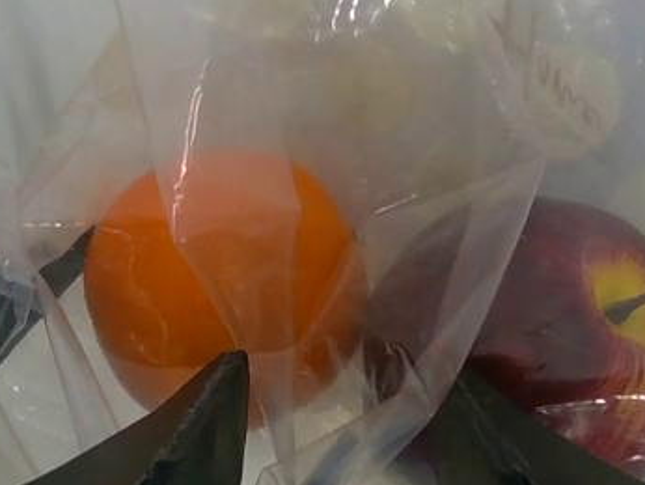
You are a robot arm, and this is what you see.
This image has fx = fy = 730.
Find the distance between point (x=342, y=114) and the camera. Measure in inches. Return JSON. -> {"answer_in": 8.4}
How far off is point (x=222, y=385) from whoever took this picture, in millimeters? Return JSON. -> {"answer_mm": 122}
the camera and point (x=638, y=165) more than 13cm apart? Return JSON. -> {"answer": true}
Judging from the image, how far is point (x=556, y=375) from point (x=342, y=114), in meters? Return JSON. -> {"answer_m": 0.103}
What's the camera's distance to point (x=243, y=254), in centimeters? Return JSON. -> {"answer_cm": 17.2}
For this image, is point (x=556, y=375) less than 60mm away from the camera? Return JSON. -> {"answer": false}
